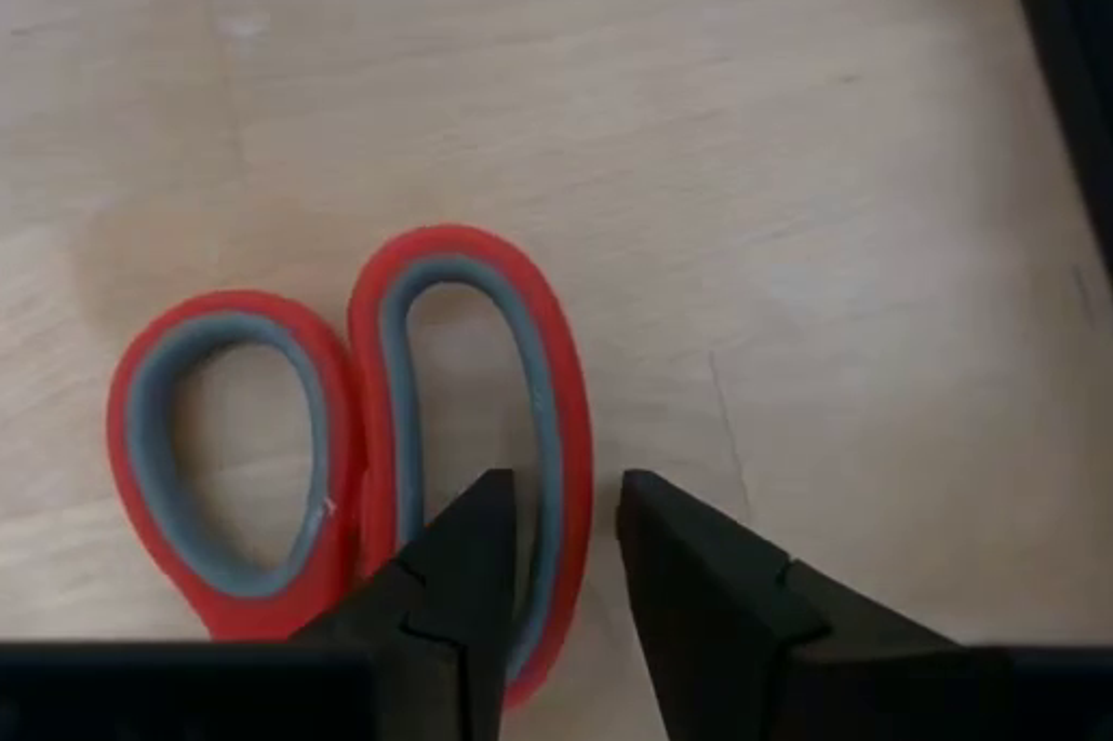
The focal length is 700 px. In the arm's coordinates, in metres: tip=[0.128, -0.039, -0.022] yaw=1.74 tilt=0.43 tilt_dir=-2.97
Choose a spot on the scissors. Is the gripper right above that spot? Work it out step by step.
Scissors: pixel (251, 601)
Spot straight below the gripper: (565, 498)
Error right in the picture ≈ -0.046 m
Error up in the picture ≈ -0.014 m
Picture right, in the arm's axes = (cos(yaw), sin(yaw)) = (cos(1.74), sin(1.74)) = (-0.168, 0.986)
Picture up, in the arm's axes = (-sin(yaw), cos(yaw)) = (-0.986, -0.168)
Move = error right · picture right + error up · picture up = -0.046 · (-0.168, 0.986) + (-0.014) · (-0.986, -0.168) = (0.022, -0.043) m
Goal = tip + move = (0.128, -0.039) + (0.022, -0.043) = (0.150, -0.082) m
Distance to move = √(0.022² + (-0.043)²) = 0.048 m
Lined up (within 0.02 m)? 0.048 ≥ 0.02, so no
